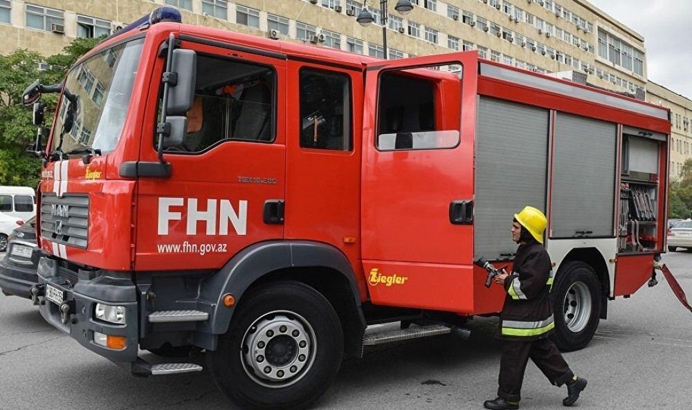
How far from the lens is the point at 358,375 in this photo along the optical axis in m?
6.04

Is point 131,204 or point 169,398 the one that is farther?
point 169,398

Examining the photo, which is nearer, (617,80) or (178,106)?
(178,106)

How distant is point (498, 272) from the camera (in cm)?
518

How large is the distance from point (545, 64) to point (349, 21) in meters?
26.9

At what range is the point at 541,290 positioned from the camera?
16.4 feet

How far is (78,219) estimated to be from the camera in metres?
4.75

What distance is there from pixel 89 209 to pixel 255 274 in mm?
1223

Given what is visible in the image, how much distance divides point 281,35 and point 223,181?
107 ft

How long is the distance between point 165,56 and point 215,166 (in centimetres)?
82

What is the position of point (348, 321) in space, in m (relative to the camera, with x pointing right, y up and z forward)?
(0.02, -0.94, 5.37)

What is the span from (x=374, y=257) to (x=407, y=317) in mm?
813

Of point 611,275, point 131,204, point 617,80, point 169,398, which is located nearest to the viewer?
point 131,204

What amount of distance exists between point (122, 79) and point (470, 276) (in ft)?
9.82

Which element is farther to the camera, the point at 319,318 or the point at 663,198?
the point at 663,198

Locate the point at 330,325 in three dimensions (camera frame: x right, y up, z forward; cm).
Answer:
(-12, -92, 508)

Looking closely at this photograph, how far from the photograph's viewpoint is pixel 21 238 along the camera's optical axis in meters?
8.30

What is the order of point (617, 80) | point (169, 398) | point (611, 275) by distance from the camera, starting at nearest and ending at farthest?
point (169, 398)
point (611, 275)
point (617, 80)

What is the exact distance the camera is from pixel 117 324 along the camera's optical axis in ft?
14.2

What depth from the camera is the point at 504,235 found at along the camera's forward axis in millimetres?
5988

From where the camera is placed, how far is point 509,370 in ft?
16.6

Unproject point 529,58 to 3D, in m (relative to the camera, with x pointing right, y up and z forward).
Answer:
(15.84, 12.70, 57.47)

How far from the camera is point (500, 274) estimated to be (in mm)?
5105
